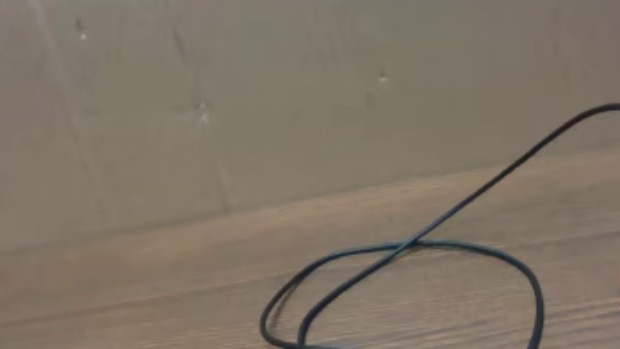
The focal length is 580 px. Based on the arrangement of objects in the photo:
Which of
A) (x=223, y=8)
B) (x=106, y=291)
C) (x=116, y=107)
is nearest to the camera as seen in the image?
(x=106, y=291)

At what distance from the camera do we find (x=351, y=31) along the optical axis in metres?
0.583

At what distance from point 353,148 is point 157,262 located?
237 millimetres

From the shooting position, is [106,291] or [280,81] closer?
[106,291]

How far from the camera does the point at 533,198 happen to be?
529mm

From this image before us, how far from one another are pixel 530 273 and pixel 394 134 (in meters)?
0.235

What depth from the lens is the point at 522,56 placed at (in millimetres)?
579

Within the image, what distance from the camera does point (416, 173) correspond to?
629mm

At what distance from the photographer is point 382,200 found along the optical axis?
0.597 meters

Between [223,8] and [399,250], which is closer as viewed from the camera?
[399,250]

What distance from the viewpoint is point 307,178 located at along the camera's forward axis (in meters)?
0.640

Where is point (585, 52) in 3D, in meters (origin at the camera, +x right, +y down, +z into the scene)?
(0.267, -0.118, 0.574)

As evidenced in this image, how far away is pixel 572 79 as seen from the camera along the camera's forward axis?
22.96 inches

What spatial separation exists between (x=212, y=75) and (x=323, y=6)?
0.133m

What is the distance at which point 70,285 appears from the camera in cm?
57.8

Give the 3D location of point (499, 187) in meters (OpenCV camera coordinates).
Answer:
(0.184, 0.014, 0.564)

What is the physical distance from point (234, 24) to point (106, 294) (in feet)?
0.966

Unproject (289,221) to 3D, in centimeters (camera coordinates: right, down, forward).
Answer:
(-2.1, 5.0, 60.0)

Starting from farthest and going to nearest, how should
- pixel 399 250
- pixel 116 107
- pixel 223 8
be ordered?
pixel 116 107, pixel 223 8, pixel 399 250

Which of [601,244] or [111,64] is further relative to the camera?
[111,64]

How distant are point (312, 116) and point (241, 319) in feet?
0.805

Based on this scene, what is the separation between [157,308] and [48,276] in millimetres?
184

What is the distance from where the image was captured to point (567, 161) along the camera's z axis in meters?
0.584
